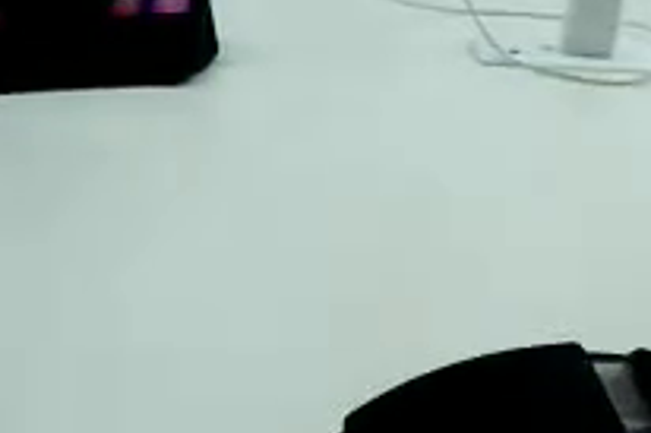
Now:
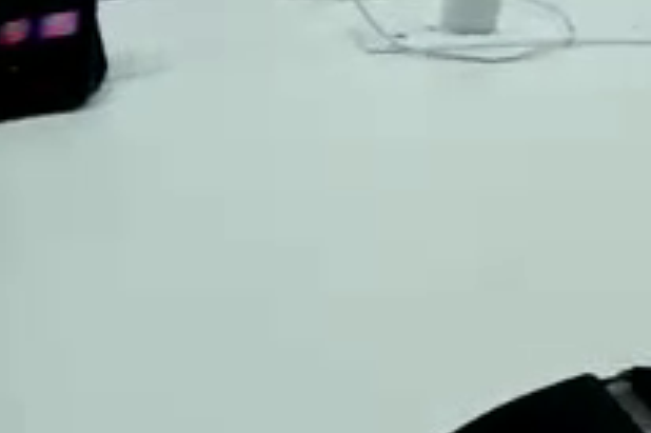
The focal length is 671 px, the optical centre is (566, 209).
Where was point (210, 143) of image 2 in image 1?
[302, 129]
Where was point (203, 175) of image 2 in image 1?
[289, 157]
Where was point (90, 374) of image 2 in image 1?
[128, 319]
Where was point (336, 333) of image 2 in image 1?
[383, 317]
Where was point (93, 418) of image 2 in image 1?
[120, 359]
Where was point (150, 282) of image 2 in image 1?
[210, 245]
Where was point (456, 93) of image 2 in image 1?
[561, 110]
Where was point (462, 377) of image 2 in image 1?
hidden
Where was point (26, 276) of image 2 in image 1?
[94, 224]
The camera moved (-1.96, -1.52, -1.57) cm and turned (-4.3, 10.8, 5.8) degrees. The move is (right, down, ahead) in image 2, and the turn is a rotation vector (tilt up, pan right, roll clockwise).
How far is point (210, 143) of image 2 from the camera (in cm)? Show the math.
In image 1: (302, 129)
Lens distortion: too large to triangulate
Estimated depth ≈ 32.5 cm
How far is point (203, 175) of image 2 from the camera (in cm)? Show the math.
In image 1: (289, 157)
Lens distortion: too large to triangulate
Estimated depth ≈ 29.9 cm
